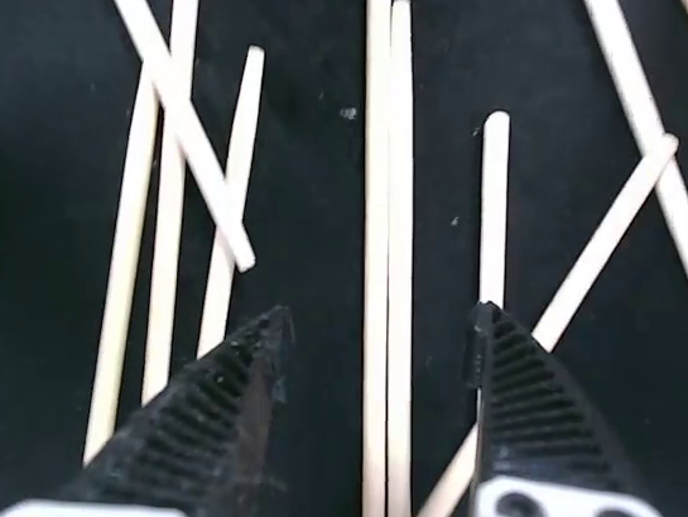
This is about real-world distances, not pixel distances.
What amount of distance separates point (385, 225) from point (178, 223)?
0.052 meters

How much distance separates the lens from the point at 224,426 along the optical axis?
0.315ft

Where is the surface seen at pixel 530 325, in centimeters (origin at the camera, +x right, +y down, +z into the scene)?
(5.0, 1.8, 15.0)

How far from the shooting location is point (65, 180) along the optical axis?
141 mm

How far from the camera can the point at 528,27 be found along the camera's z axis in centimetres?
14.9

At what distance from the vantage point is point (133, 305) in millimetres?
143

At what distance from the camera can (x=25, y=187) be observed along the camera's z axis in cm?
14.0

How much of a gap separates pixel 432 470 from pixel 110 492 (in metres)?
0.091

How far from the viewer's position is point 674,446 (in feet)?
0.506

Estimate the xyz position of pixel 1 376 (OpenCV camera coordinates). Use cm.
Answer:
(-8.3, 2.8, 14.1)

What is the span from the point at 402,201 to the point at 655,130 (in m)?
0.072

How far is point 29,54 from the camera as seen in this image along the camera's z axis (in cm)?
13.9

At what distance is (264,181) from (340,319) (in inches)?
1.57

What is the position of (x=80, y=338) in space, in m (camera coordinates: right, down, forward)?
(-0.065, 0.019, 0.142)

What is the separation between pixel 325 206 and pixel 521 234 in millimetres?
53

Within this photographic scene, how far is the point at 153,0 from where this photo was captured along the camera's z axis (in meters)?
0.140

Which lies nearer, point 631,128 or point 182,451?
point 182,451

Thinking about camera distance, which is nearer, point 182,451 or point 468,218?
point 182,451

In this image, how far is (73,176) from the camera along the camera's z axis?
141mm

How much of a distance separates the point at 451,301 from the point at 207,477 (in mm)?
82
